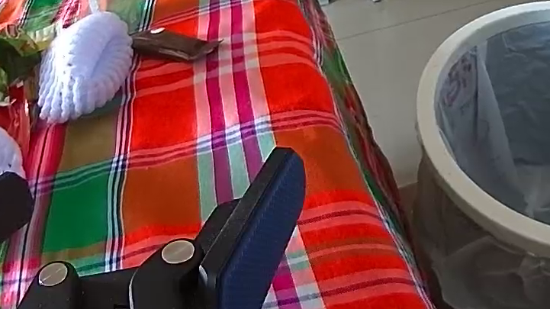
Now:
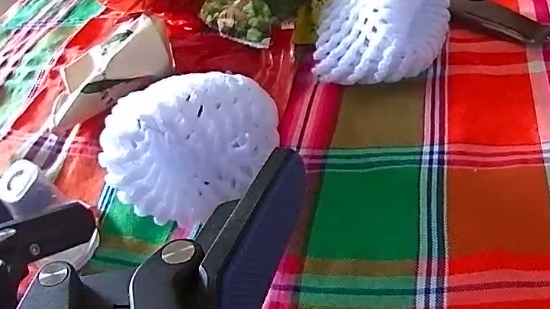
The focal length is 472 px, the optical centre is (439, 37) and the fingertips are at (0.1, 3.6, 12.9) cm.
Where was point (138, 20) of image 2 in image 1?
out of view
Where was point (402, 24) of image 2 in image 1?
[84, 65]
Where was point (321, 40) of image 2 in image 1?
[40, 90]
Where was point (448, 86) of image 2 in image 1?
[134, 107]
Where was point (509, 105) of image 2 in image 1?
[177, 113]
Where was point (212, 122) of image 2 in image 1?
out of view
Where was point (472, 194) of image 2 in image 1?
[142, 186]
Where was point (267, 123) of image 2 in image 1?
[15, 162]
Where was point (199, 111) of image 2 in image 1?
out of view
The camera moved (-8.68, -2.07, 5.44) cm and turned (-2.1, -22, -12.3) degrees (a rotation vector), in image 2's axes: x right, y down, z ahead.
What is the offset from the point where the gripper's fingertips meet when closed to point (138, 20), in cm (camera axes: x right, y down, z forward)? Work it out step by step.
In image 1: out of view, so can't triangulate
Estimated depth ≈ 24.3 cm
Right of the camera ≈ -18.2 cm
Down from the camera ≈ -1.0 cm
From the fingertips = (right, down, depth) - fingertips = (-18.2, -1.0, 24.3) - (0.1, 3.6, 12.9) = (-18.3, -4.6, 11.4) cm
Between the fingers? no
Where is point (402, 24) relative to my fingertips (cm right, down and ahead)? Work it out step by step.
In image 1: (84, 65)
Lens distortion: too large to triangulate
Estimated depth ≈ 20.7 cm
Right of the camera = (x - centre x) * depth / focal length = (402 - 439) * 20.7 / 472 = -1.6 cm
Down from the camera = (y - centre y) * depth / focal length = (24 - 37) * 20.7 / 472 = -0.6 cm
From the fingertips = (right, down, depth) - fingertips = (-1.6, -0.6, 20.7) - (0.1, 3.6, 12.9) = (-1.7, -4.2, 7.8) cm
Between the fingers? no
